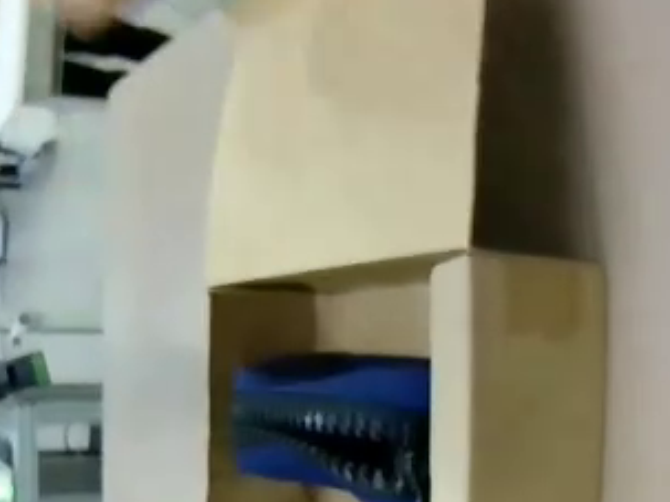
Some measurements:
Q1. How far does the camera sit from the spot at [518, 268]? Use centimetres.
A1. 32.5 centimetres

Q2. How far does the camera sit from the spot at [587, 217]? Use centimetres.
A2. 36.9 centimetres

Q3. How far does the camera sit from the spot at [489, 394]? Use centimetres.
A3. 31.2 centimetres

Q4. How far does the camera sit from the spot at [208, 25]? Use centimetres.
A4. 72.4 centimetres

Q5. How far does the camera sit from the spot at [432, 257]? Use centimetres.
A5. 34.0 centimetres

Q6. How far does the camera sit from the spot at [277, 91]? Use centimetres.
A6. 46.2 centimetres

